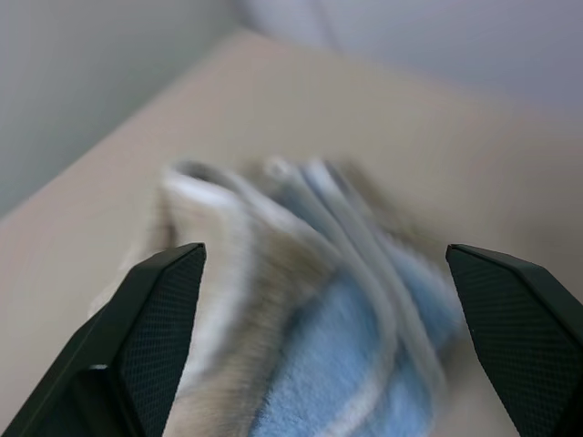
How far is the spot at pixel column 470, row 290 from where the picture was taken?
Looks like 9.3 centimeters.

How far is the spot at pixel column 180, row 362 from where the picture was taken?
Looks like 8.4 centimeters.

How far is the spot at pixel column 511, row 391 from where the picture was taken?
Looks like 7.6 centimeters.

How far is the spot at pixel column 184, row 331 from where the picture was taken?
Looks like 8.6 centimeters.

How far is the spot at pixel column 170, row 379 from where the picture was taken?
Looks like 7.7 centimeters.

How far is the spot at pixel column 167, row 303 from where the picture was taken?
Looks like 7.4 centimeters.

